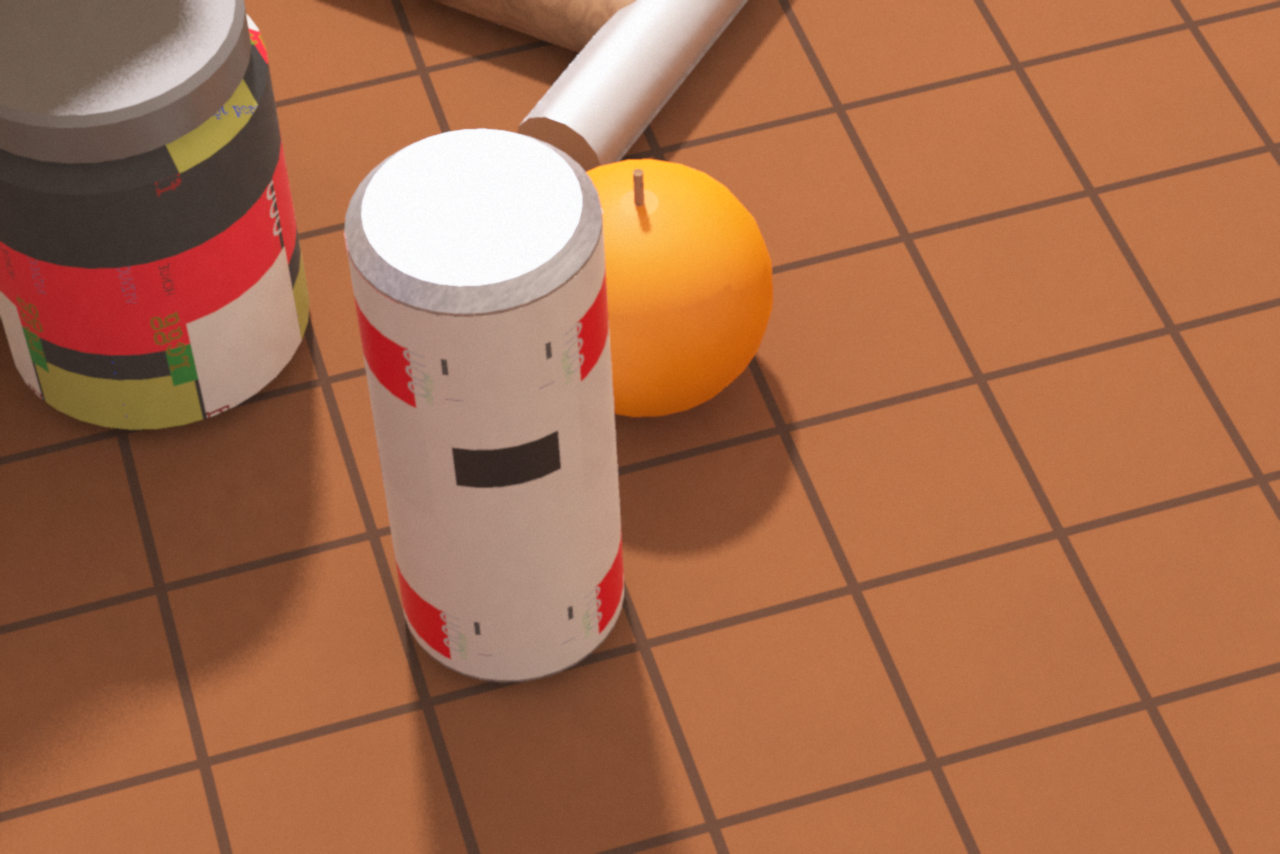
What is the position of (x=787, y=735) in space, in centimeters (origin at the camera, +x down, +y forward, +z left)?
(7.1, 65.9, -3.4)

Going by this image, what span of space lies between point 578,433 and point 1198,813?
16.5cm

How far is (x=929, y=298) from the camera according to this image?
74.7cm

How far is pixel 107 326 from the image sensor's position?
68.9cm

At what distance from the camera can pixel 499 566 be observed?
633mm

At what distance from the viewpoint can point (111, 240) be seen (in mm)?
667

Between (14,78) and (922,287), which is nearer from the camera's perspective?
(14,78)

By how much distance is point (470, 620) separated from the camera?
650 millimetres

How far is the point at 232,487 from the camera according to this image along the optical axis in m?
0.713

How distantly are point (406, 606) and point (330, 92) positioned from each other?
19.6 centimetres

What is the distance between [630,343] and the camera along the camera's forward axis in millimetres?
683

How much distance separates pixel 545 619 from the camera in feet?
2.135

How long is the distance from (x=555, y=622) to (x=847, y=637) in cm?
7.3

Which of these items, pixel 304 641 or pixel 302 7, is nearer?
pixel 304 641

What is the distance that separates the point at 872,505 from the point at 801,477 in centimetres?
1.9

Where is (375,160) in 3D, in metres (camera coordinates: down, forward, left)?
(-0.073, 0.788, 0.073)

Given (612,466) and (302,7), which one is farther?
(302,7)
